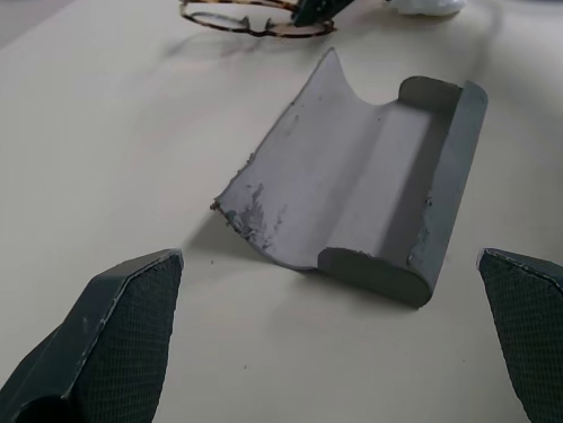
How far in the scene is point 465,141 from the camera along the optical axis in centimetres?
26.3

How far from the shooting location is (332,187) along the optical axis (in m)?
0.280

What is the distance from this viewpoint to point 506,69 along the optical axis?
0.340m

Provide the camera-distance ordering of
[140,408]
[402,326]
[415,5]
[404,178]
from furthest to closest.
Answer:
[415,5], [404,178], [402,326], [140,408]

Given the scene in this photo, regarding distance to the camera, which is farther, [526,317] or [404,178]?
[404,178]

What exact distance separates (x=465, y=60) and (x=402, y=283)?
228 millimetres

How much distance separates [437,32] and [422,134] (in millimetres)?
139

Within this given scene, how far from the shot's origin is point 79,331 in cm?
6.4

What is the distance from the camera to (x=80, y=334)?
63mm

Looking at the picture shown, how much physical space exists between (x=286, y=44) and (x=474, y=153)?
0.685 feet

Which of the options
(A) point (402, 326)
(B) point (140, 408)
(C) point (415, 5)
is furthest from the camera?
(C) point (415, 5)

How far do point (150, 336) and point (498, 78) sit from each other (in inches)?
13.30

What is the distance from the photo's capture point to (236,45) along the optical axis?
40.8 cm

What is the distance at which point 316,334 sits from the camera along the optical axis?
21.5 centimetres

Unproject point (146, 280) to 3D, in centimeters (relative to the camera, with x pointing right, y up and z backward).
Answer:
(-2.5, -1.3, -8.1)

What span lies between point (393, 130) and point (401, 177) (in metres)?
0.047

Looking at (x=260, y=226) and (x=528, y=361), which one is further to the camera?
(x=260, y=226)

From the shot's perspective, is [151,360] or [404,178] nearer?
[151,360]

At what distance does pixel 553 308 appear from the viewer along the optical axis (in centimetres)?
7.2

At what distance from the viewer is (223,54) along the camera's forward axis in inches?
15.78

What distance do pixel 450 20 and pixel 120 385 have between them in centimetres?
42.0

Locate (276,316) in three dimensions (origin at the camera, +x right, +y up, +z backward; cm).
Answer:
(-0.2, -5.4, -22.4)

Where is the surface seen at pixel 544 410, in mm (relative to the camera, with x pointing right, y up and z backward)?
(45, -34, -74)
